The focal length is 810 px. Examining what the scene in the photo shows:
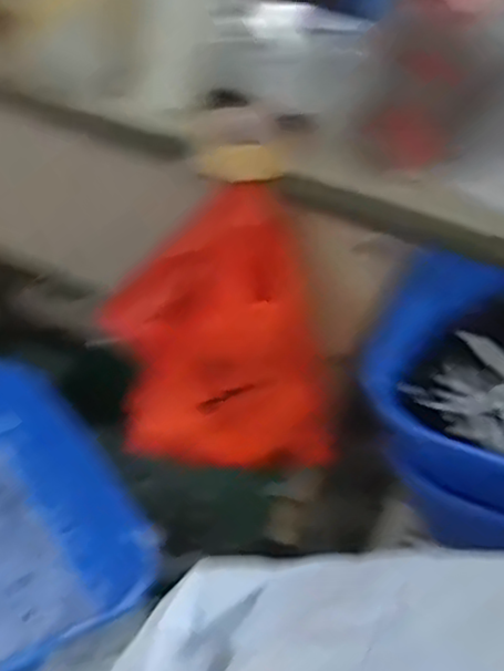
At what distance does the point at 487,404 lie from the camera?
1.01m

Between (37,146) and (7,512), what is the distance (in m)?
0.60

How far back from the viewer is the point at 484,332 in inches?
42.75

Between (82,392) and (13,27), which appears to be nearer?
(13,27)

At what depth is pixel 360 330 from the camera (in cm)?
109.4

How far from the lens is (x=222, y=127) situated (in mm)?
998

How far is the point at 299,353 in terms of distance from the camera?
1.02 m

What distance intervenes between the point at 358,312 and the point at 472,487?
25.9cm

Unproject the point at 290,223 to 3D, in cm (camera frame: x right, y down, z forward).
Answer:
(4.3, -13.0, 97.9)

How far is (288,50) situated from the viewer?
1260 mm

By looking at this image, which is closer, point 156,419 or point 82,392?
point 156,419

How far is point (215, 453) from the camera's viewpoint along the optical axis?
1.07 meters

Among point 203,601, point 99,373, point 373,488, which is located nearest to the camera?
point 203,601

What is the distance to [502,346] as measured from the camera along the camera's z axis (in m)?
1.08

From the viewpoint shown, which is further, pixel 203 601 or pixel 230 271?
pixel 230 271

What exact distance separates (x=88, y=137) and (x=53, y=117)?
59mm

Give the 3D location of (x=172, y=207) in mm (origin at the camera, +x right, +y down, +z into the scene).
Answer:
(-106, -166, 1077)

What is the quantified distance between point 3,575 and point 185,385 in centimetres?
46.5

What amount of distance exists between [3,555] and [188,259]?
610 mm

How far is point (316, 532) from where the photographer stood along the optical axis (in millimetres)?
1320

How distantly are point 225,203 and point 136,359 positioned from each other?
0.30 m

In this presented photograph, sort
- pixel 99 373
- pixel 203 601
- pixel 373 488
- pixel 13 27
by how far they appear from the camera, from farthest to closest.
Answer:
pixel 99 373 → pixel 373 488 → pixel 13 27 → pixel 203 601

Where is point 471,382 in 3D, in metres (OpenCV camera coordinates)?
(0.262, 0.059, 1.026)
